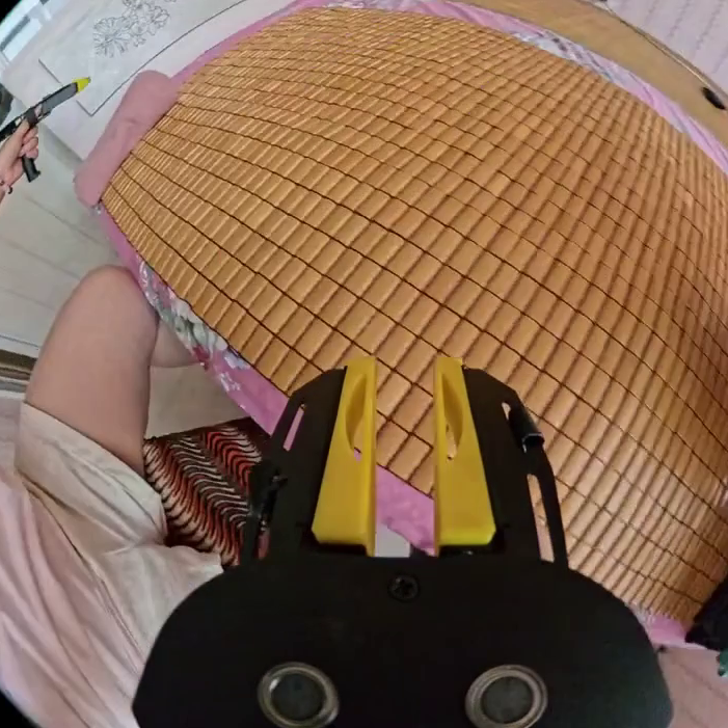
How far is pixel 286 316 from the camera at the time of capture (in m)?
0.350

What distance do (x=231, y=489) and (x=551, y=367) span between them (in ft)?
1.636

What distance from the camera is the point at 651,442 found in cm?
24.7

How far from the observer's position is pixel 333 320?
0.338m

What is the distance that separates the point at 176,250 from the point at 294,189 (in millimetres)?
219

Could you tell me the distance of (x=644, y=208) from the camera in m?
0.284

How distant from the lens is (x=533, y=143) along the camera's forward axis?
334 mm

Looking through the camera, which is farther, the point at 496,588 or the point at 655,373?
the point at 655,373

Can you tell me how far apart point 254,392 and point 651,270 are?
589mm

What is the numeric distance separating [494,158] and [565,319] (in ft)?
0.867

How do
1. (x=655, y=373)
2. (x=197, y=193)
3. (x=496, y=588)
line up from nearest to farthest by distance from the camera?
1. (x=496, y=588)
2. (x=655, y=373)
3. (x=197, y=193)

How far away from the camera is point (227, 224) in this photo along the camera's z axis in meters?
0.392

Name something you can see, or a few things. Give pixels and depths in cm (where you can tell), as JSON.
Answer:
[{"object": "pink shirt", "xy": [129, 118]}, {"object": "bamboo mat", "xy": [487, 193], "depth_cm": 33.2}, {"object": "striped seat", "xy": [207, 474], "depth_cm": 43.0}]

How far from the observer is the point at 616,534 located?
0.790 ft

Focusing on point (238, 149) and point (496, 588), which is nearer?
point (496, 588)

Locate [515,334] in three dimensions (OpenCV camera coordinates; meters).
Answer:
(0.171, -0.033, 0.299)

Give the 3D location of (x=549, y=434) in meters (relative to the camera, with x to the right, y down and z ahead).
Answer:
(0.206, 0.081, 0.278)

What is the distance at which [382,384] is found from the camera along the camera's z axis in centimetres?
31.7
